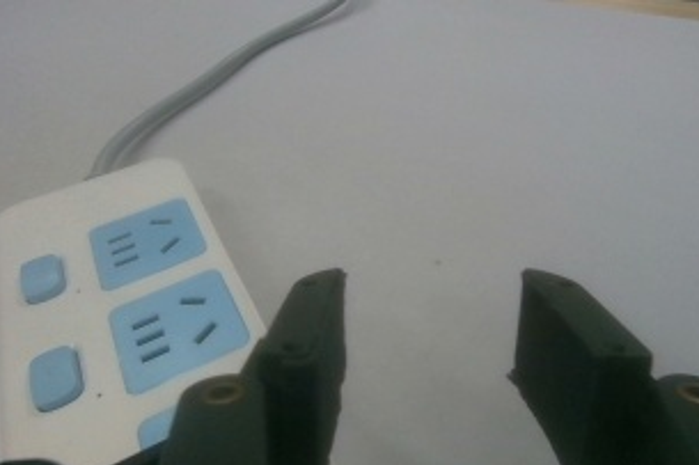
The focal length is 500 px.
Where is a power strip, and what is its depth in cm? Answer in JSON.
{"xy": [124, 314], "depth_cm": 14.5}
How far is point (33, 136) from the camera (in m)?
0.261
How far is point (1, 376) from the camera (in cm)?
13.3
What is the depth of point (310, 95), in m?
0.280
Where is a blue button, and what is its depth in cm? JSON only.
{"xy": [56, 385], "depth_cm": 12.8}
